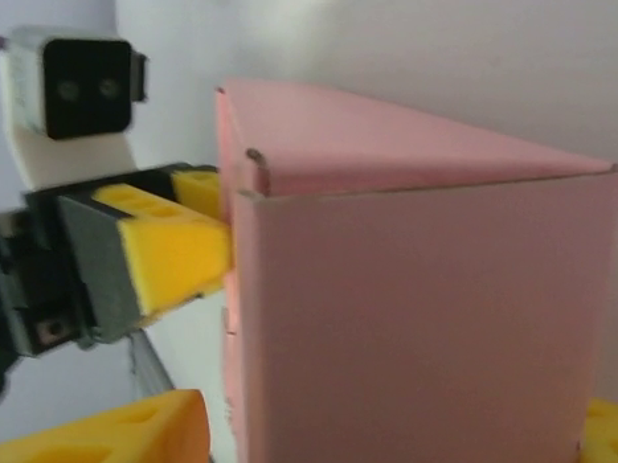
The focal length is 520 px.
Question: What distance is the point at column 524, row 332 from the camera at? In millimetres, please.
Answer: 62 millimetres.

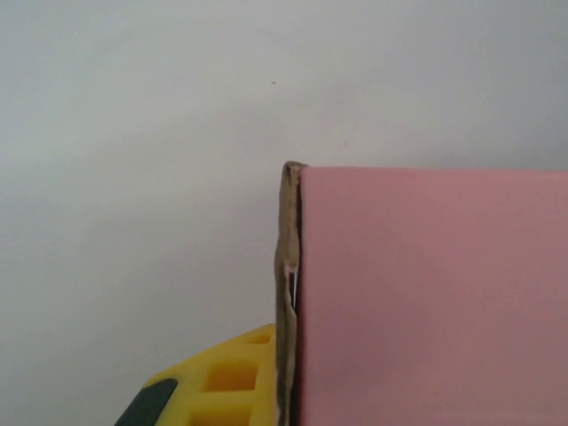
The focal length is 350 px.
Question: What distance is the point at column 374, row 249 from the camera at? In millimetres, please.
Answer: 68 millimetres.

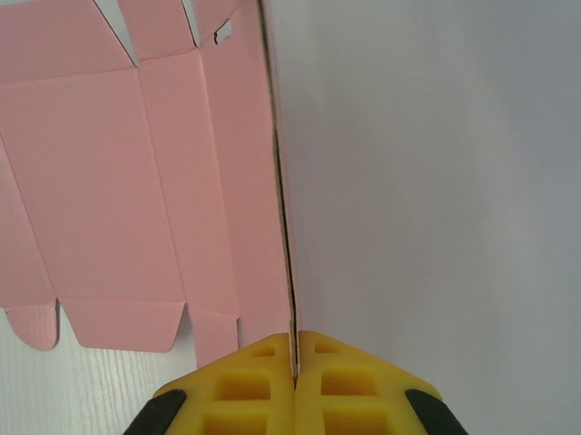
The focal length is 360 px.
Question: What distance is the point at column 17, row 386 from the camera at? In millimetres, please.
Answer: 239 millimetres.

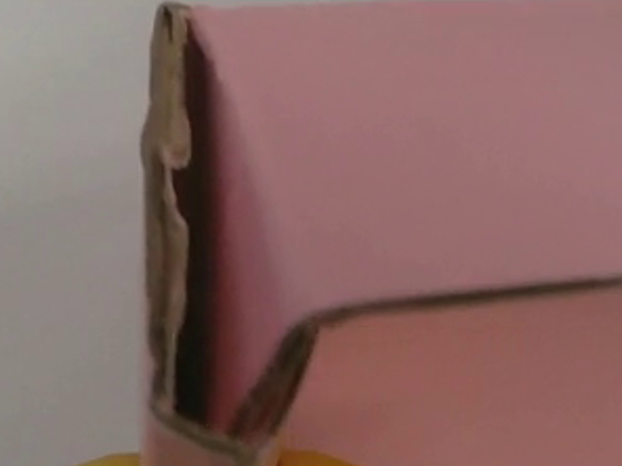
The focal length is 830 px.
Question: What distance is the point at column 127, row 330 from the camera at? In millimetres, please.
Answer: 156 millimetres.

